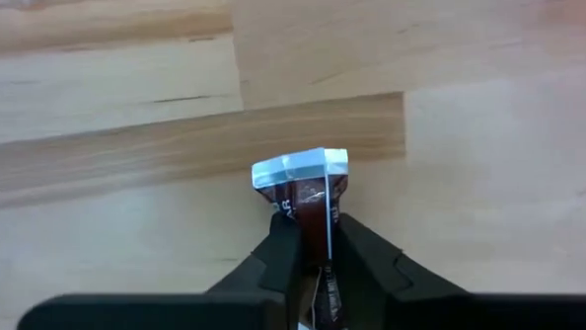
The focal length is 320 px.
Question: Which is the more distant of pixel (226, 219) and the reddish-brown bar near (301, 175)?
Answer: The farther one is pixel (226, 219).

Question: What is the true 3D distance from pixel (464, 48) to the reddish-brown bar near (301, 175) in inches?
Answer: The distance is about 2.6 in.

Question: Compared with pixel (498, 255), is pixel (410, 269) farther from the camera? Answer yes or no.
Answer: No

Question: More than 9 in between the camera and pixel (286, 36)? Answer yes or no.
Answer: No

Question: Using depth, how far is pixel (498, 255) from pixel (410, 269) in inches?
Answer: I get 2.9 in.

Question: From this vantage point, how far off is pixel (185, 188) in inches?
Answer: The camera is 4.5 in from pixel (185, 188).

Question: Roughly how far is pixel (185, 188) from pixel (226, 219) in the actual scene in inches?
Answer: approx 0.7 in

